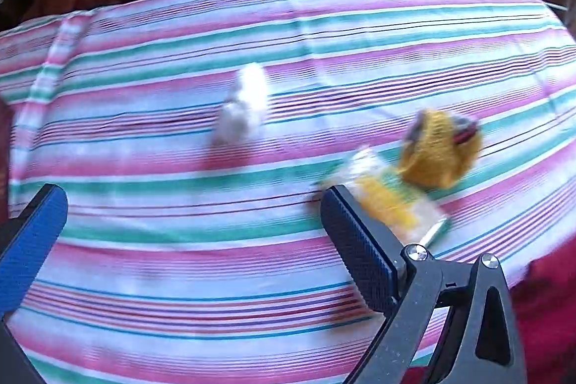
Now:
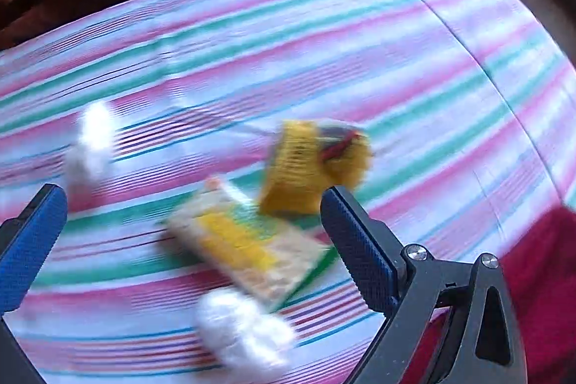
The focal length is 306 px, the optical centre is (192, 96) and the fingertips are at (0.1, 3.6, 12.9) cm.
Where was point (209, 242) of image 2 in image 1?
[366, 201]
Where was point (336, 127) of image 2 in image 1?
[464, 119]
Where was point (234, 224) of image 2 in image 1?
[384, 188]
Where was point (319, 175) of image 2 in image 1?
[452, 154]
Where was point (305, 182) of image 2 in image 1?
[442, 158]
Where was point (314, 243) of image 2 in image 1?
[437, 213]
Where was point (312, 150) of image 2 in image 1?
[448, 133]
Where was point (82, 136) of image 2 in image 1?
[240, 94]
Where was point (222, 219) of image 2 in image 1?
[375, 183]
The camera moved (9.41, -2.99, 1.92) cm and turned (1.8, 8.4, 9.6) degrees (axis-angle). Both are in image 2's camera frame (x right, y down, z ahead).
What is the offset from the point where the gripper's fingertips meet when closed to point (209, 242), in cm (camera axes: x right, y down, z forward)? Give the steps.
In image 1: (366, 201)
Lens distortion: too large to triangulate
Depth by eye ≈ 17.5 cm
Right of the camera ≈ 1.0 cm
Down from the camera ≈ 9.0 cm
Offset = (right, down, depth) - fingertips = (1.0, 9.0, 17.5) - (0.1, 3.6, 12.9) = (0.9, 5.4, 4.6) cm
If I closed now, would that point be between the fingertips? no
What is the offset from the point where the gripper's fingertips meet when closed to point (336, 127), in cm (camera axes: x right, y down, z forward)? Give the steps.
In image 1: (464, 119)
Lens distortion: too large to triangulate
Depth by eye ≈ 17.8 cm
Right of the camera ≈ 9.1 cm
Down from the camera ≈ 1.9 cm
Offset = (right, down, depth) - fingertips = (9.1, 1.9, 17.8) - (0.1, 3.6, 12.9) = (9.0, -1.7, 4.9) cm
If I closed now, would that point be between the fingertips? no
